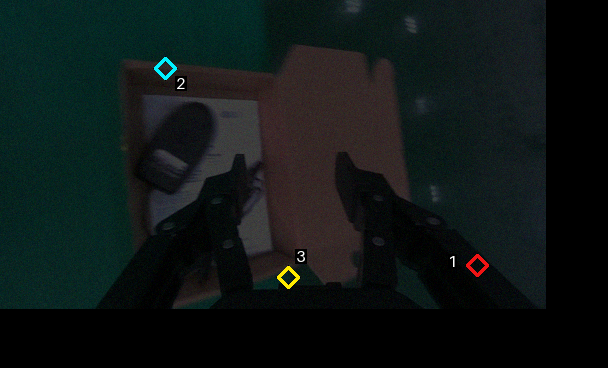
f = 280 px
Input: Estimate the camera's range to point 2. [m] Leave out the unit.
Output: 0.302
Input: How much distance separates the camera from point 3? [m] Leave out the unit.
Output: 0.375
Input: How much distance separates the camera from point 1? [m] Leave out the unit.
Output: 0.083
